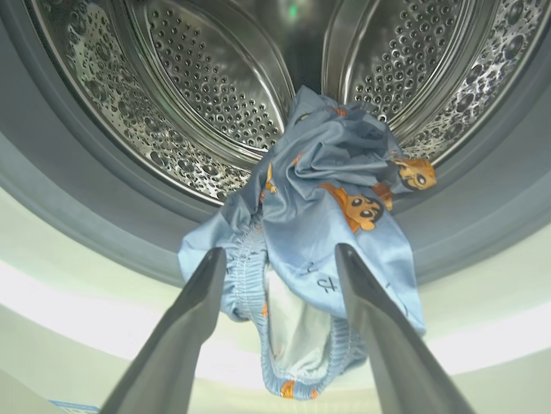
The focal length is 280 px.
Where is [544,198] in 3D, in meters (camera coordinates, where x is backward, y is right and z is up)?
(-0.142, 0.140, 0.005)

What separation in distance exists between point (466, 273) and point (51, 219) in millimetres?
282

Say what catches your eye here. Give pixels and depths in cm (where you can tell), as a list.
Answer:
- steel drum (194, 86)
- grey gasket (80, 190)
- clothes (309, 224): 17.4 cm

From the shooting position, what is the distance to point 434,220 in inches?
7.12

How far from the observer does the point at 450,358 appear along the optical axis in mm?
202

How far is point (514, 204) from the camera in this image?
15.0 cm

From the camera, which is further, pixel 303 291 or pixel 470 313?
pixel 470 313

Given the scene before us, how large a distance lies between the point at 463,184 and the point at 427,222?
0.119 ft

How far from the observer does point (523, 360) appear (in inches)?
7.57

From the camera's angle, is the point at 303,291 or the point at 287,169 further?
the point at 287,169

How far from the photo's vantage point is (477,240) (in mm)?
161

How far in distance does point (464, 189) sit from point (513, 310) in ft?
0.30

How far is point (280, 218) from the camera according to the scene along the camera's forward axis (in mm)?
188

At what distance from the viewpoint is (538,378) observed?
0.674 ft

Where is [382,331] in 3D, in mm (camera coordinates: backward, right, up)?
(-69, 27, -31)

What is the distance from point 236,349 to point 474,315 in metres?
0.18

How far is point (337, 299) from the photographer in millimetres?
140
